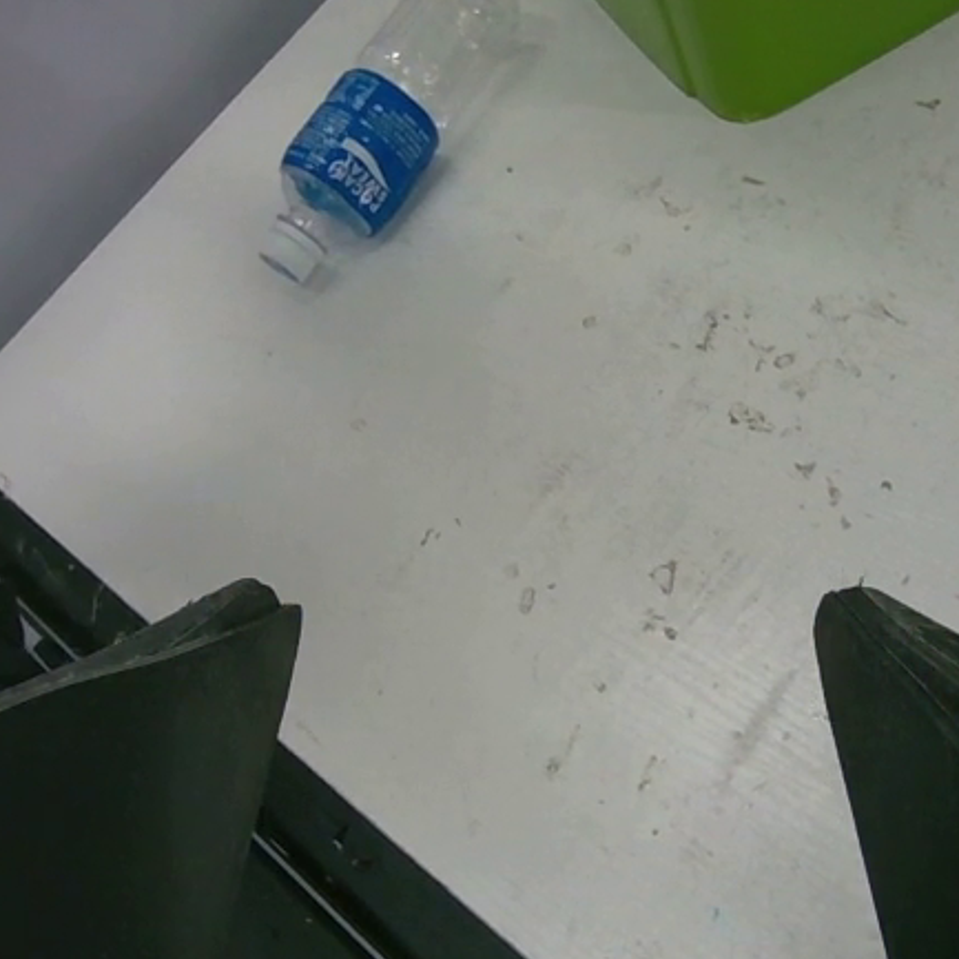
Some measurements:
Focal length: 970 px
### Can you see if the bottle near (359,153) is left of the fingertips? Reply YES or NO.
YES

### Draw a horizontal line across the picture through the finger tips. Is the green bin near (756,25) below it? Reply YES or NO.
NO

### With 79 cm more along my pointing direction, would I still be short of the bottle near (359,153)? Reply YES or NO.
NO

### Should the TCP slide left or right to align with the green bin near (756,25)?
right

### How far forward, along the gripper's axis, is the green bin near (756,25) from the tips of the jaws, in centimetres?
37.0

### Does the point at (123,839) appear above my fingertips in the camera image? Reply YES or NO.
NO

